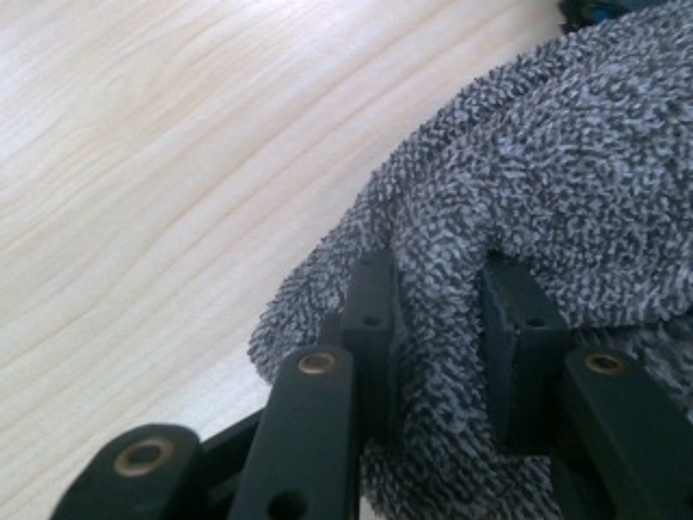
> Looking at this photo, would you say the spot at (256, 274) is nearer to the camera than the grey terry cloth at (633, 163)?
No.
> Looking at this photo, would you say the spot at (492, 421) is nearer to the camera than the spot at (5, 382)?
Yes.
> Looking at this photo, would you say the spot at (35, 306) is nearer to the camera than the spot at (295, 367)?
No.
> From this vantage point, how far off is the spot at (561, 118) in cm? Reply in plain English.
The spot at (561, 118) lies at roughly 8.3 cm from the camera.
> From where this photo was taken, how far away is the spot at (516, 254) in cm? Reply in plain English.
The distance between the camera and the spot at (516, 254) comes out to 8.3 cm.
